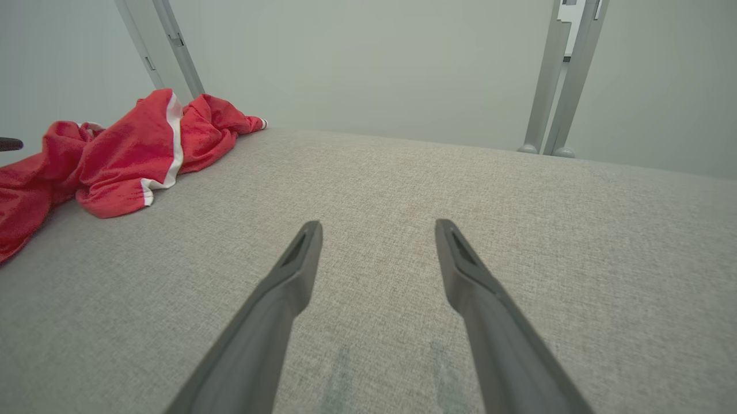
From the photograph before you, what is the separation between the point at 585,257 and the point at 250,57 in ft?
2.87

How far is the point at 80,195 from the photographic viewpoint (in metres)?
0.30

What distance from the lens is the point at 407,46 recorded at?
58.7cm

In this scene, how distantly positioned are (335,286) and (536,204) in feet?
0.56

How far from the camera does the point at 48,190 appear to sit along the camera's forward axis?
29.0 centimetres

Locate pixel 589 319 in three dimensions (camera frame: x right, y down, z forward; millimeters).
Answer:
(116, 59, 144)

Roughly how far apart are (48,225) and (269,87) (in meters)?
0.63

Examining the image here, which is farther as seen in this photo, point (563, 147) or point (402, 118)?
point (402, 118)

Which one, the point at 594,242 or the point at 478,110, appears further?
the point at 478,110

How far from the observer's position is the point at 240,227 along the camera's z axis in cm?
23.8

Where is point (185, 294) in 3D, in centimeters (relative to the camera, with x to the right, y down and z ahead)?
(-12.3, 6.0, 18.9)

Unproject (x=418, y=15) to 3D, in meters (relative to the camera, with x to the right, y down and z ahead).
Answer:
(0.099, -0.373, 0.547)

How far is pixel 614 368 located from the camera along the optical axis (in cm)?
12.5

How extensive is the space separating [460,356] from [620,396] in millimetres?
68

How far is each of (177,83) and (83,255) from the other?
2.725 ft

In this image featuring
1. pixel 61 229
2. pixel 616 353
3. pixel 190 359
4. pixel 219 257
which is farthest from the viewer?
pixel 61 229

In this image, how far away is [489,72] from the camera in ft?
1.81

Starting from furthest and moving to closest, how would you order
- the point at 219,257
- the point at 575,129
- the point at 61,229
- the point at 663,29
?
the point at 575,129
the point at 663,29
the point at 61,229
the point at 219,257

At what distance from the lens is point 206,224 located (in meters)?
0.25

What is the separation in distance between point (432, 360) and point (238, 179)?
0.867ft

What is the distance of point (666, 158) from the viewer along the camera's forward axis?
1.633 ft

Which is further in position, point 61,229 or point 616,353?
point 61,229

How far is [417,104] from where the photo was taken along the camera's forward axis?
648 mm
